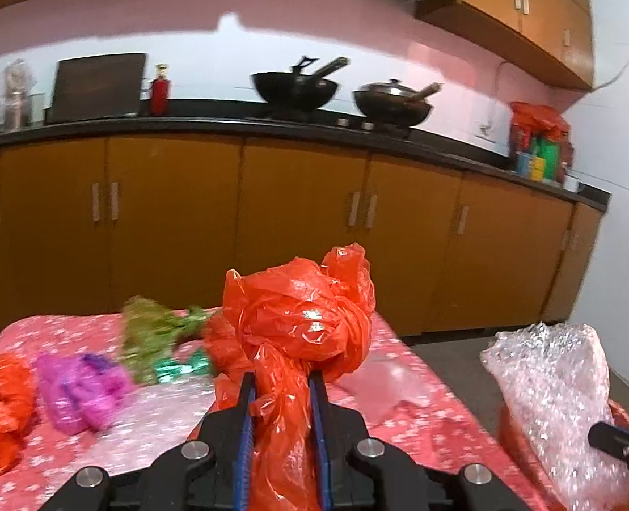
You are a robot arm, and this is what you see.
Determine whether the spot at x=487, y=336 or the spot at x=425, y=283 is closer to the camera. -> spot at x=425, y=283
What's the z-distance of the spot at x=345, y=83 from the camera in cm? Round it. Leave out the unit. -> 147
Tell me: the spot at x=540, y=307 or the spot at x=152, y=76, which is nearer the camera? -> spot at x=152, y=76
